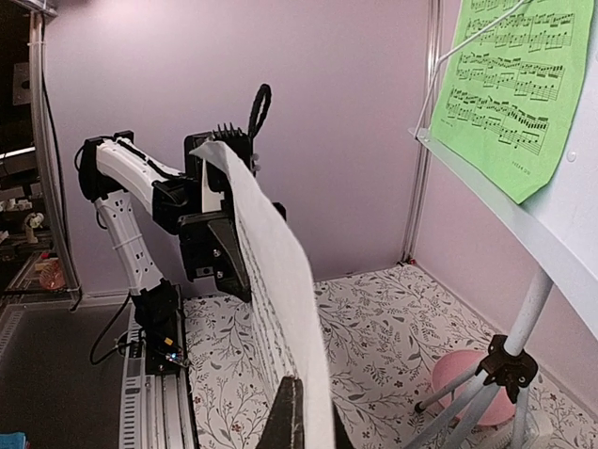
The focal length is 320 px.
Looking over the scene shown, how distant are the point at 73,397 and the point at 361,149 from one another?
903 millimetres

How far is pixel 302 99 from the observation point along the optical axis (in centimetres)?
74.8

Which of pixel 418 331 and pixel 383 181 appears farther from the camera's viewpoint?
pixel 383 181

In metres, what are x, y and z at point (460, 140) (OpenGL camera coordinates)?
(0.155, 0.080, -0.275)

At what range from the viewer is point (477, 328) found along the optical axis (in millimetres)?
688

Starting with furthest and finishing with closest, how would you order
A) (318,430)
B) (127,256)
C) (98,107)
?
(98,107), (127,256), (318,430)

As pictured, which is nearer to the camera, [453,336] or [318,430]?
[318,430]

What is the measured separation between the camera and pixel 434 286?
86.7 cm

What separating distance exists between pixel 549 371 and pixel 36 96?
1308 mm

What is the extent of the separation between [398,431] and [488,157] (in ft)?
1.518

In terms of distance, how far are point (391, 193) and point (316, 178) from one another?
25.9 cm

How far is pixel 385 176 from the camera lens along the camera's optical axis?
3.003 feet

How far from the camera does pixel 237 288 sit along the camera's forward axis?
0.242 m

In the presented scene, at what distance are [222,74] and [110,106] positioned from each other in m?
0.266

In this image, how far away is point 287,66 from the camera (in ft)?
2.306

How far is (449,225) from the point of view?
857mm

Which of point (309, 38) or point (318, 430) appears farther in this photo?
point (309, 38)

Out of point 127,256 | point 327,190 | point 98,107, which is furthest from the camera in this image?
point 327,190

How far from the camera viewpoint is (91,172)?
0.457 metres

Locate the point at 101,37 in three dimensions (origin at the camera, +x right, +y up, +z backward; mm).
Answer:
(-437, 412, -530)

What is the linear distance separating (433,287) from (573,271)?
80.3 cm

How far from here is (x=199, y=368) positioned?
0.568 metres

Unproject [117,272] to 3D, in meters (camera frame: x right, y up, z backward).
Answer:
(-0.481, -0.127, -0.749)
